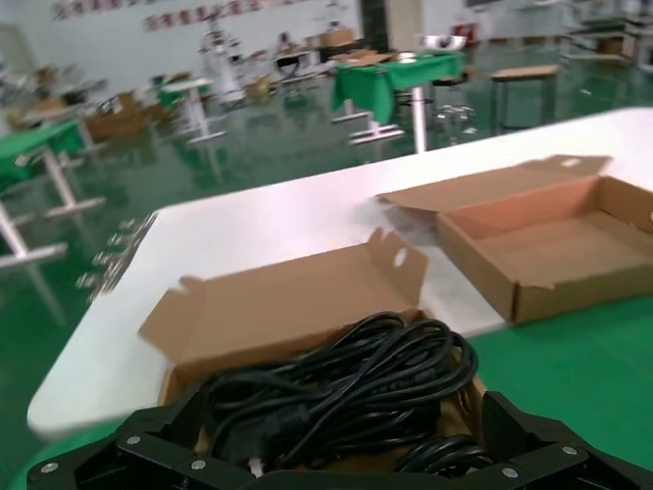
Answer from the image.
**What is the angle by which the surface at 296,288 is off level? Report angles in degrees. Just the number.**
9

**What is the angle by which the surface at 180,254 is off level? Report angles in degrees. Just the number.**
0

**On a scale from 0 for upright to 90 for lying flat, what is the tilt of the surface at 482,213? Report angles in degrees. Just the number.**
4

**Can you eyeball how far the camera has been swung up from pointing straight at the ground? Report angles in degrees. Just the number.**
63

